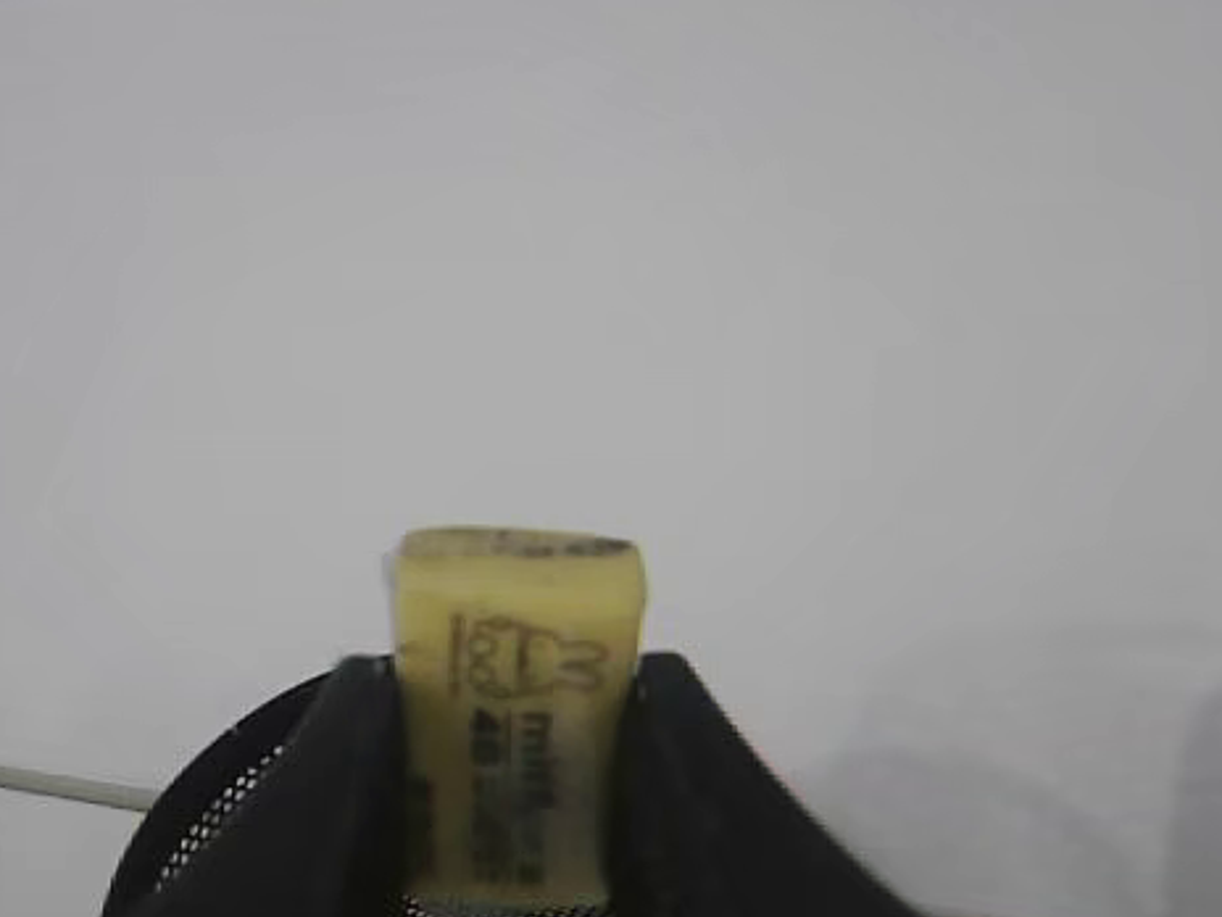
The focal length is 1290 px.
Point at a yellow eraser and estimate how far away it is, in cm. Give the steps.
Pixel: (520, 667)
Endpoints: (518, 530), (518, 910)
Apparent size = 910 - 530 = 380 px
Actual size ~ 3.4 cm
Distance from the camera = focal length * actual size / apparent size = 1290 * 3.4 / 380 = 11.5 cm
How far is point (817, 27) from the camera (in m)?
0.621
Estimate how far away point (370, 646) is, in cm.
36.3
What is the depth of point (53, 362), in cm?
52.6
